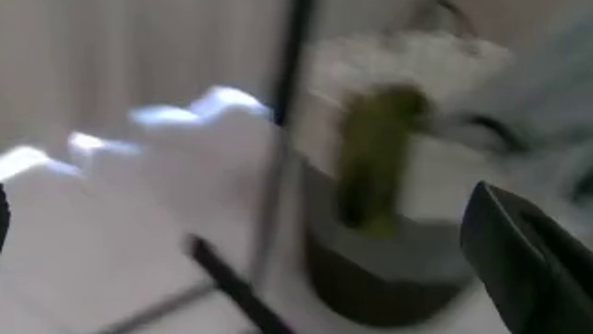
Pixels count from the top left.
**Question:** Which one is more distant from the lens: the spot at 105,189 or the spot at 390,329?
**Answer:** The spot at 105,189.

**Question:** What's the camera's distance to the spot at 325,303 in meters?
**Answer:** 1.21 m.

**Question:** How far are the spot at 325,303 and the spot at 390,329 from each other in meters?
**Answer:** 0.13 m.

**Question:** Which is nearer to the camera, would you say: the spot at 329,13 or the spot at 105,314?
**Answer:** The spot at 105,314.

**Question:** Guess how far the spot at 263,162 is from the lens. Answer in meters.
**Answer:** 1.54 m.

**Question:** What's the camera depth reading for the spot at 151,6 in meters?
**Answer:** 1.35 m.

